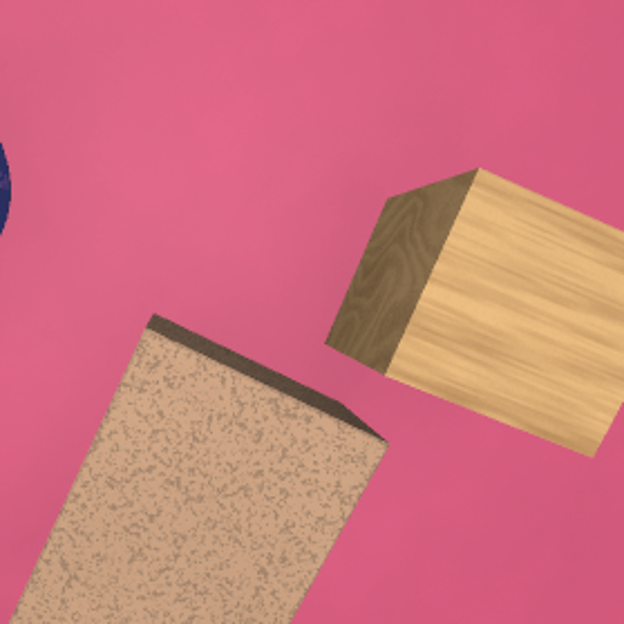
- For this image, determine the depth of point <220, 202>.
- Around 8.5 in
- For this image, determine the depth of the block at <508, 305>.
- Around 6.5 in
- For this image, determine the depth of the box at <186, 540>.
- Around 6.4 in
